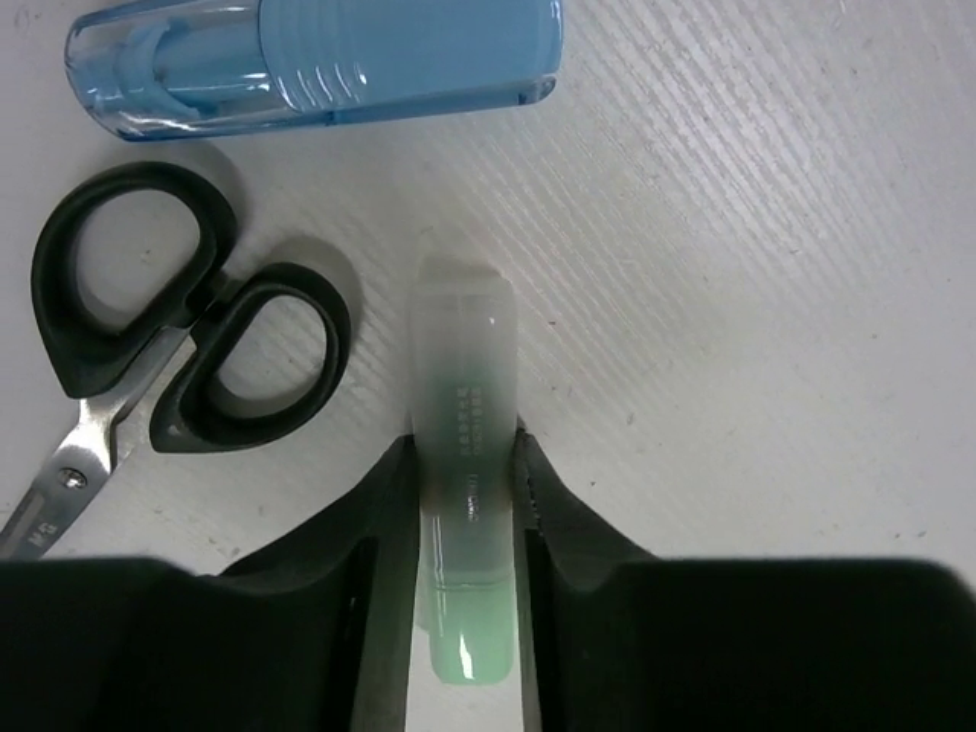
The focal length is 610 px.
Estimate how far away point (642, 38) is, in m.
0.104
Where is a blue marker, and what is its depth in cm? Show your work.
Position in the image: (160, 69)
Endpoints: (67, 70), (555, 70)
Apparent size = 555 - 67 = 488 px
True size ≈ 8.1 cm
Distance = focal length × true size / apparent size = 610 × 8.1 / 488 = 10.1 cm
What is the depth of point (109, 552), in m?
0.167
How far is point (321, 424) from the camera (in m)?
0.145
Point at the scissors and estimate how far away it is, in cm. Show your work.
Position in the image: (107, 369)
Endpoints: (60, 203), (183, 451)
Apparent size = √((183 - 60)² + (451 - 203)²) = 277 px
True size ≈ 5.9 cm
Distance = focal length × true size / apparent size = 610 × 5.9 / 277 = 13.0 cm
